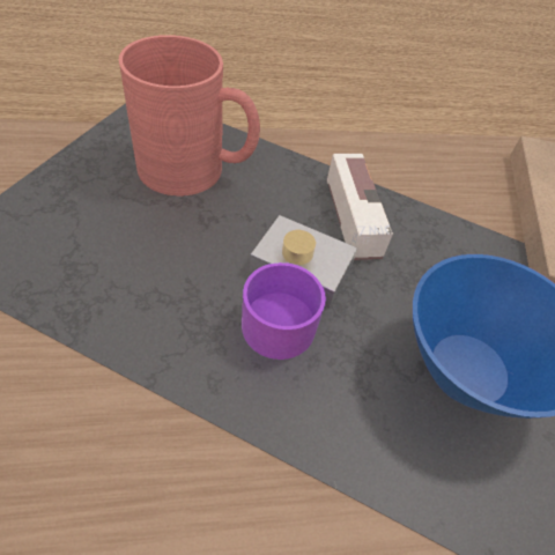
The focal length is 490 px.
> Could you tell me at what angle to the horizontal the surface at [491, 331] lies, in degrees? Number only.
58
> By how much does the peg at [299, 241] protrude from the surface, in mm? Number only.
13
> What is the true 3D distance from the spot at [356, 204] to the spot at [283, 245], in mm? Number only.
80
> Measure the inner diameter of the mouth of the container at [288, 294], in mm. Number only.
50
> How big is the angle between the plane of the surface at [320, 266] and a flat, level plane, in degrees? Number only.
0
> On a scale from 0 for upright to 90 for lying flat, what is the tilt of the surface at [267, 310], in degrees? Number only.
90
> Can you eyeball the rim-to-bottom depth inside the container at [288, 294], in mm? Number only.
32
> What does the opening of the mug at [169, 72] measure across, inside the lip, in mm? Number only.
72
